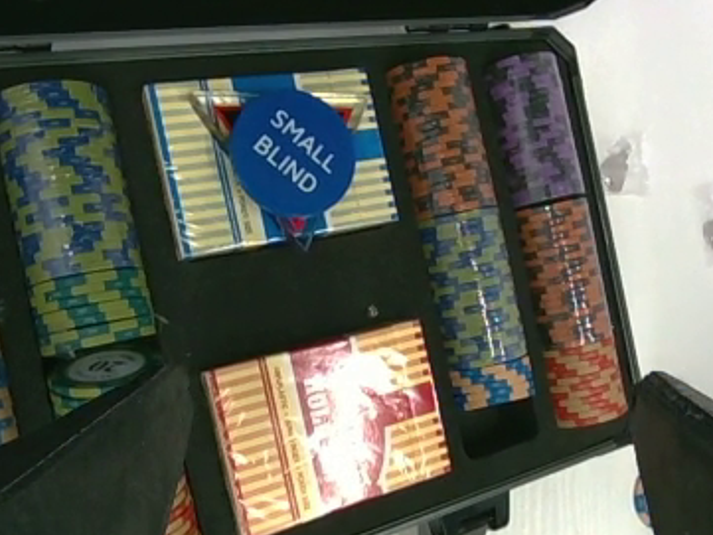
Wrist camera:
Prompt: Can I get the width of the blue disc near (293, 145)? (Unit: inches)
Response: Best guess: 1.9 in.

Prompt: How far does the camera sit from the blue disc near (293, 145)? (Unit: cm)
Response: 28.8 cm or so.

